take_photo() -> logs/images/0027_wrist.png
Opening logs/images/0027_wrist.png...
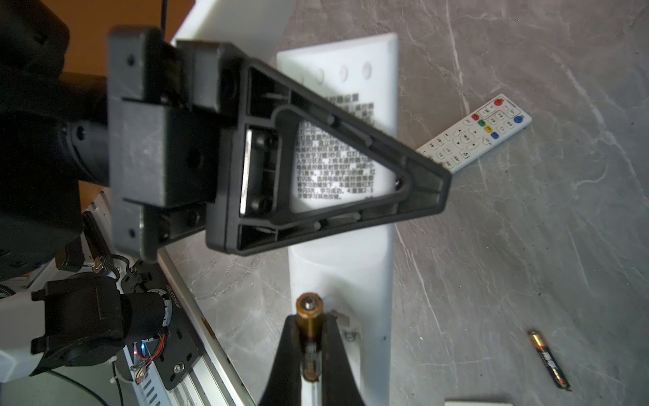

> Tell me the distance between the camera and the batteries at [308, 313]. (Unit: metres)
about 0.083 m
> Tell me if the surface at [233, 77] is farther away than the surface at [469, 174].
no
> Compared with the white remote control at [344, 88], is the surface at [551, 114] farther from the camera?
yes
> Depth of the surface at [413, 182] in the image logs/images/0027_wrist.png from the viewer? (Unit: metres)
about 0.082 m
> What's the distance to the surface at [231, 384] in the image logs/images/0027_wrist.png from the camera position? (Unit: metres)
about 0.305 m
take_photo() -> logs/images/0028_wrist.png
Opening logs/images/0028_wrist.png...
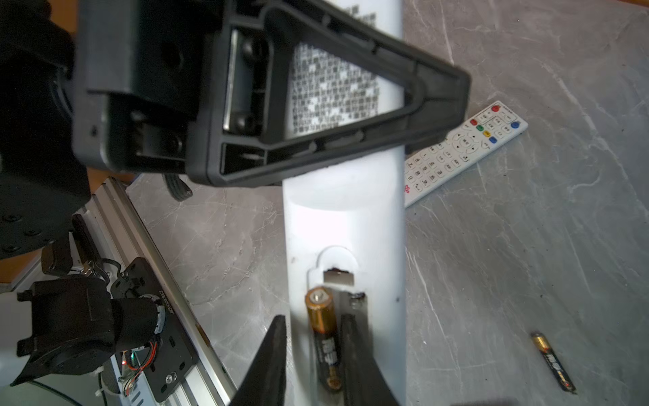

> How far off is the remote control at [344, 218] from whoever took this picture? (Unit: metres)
about 0.083 m
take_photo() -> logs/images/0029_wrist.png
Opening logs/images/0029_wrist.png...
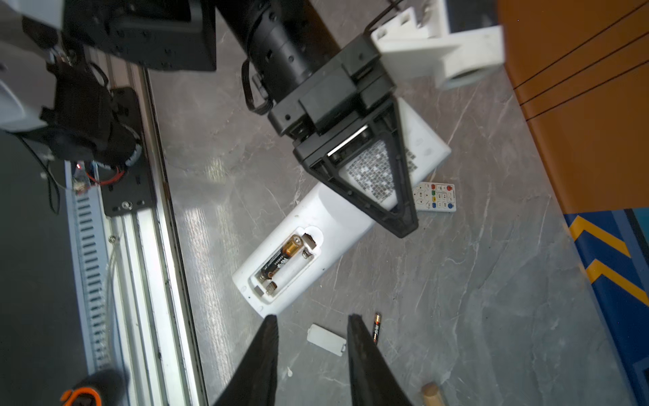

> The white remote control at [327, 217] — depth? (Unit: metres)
about 0.161 m
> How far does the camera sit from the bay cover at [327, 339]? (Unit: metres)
about 0.361 m
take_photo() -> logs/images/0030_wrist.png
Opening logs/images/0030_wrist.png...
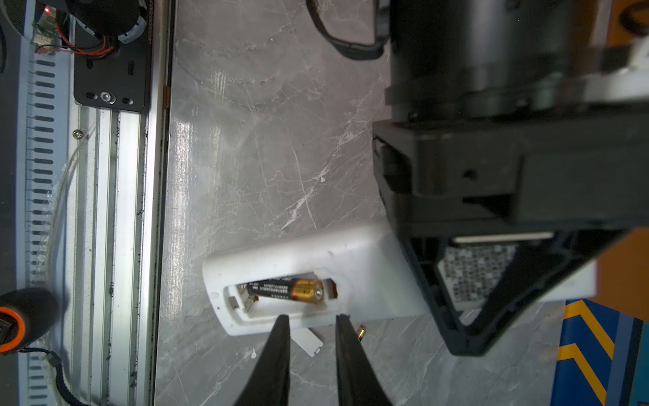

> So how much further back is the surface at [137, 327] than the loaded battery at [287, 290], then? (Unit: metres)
about 0.178 m
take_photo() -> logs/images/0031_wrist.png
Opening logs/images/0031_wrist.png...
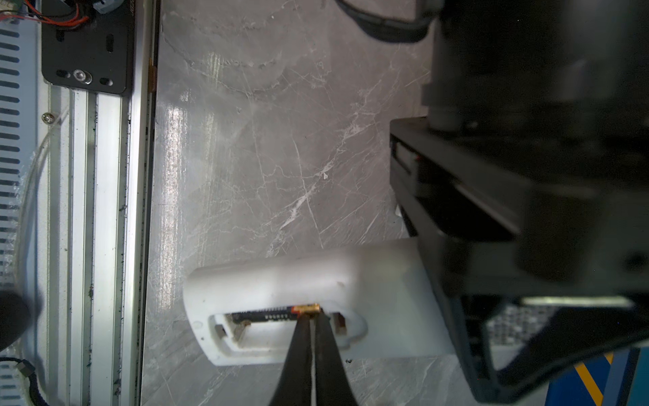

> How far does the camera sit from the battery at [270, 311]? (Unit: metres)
about 0.099 m
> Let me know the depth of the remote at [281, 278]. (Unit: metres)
about 0.093 m
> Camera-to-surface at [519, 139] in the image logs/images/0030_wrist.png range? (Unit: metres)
about 0.043 m
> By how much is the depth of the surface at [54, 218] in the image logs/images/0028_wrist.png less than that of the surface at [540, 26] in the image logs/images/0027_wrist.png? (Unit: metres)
0.197 m
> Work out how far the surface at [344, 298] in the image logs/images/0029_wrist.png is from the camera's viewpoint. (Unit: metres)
about 0.379 m
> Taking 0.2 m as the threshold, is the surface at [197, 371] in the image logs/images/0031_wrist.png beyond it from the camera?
yes
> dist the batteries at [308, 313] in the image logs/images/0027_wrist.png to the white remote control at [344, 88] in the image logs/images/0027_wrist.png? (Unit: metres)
about 0.079 m
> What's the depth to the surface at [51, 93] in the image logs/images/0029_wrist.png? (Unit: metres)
about 0.227 m
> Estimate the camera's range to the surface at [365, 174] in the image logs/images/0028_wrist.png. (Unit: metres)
about 0.081 m
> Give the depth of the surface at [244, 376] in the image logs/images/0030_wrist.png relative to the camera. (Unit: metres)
about 0.318 m
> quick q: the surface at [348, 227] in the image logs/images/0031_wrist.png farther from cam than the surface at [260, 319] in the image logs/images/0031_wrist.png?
yes
